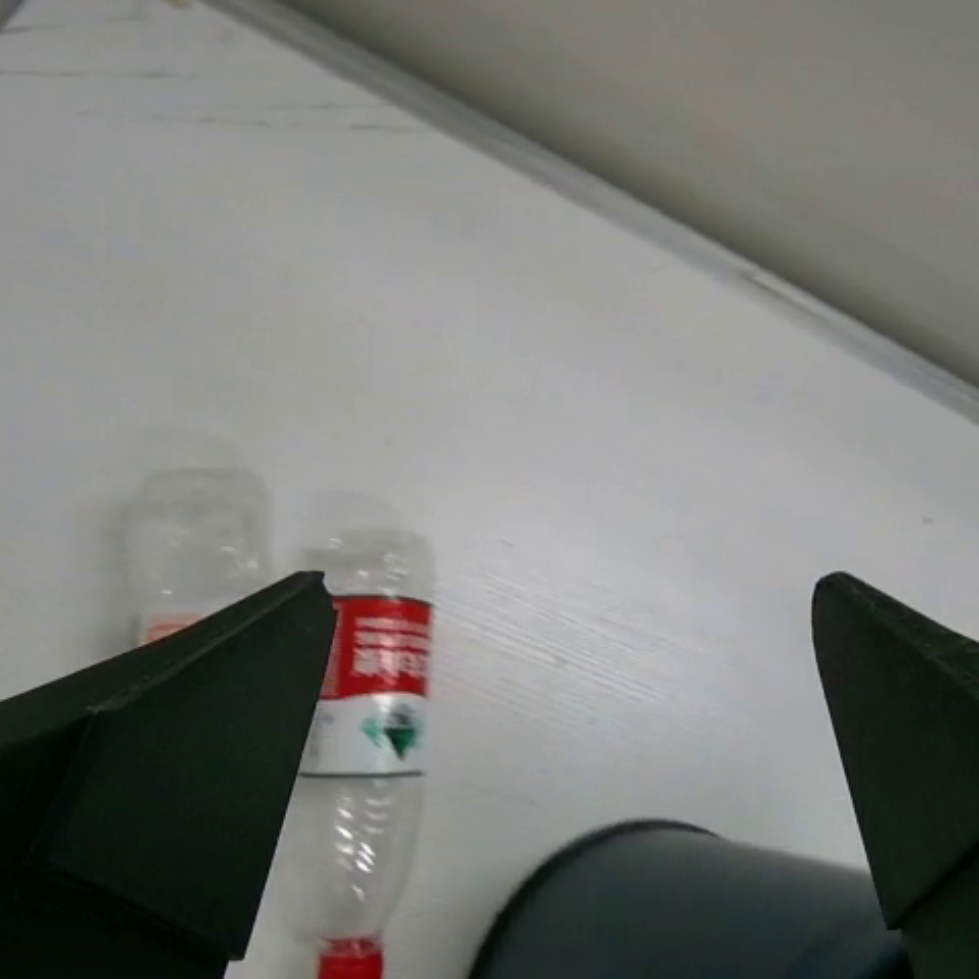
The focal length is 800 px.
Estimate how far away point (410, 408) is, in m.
0.508
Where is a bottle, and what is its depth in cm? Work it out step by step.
Pixel: (198, 521)
Opposite edges: (129, 554), (270, 554)
Apparent size = 270 - 129 = 141 px
True size ≈ 7.1 cm
Distance = focal length * true size / apparent size = 800 * 7.1 / 141 = 40.3 cm
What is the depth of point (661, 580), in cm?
54.7
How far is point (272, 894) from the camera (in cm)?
41.2
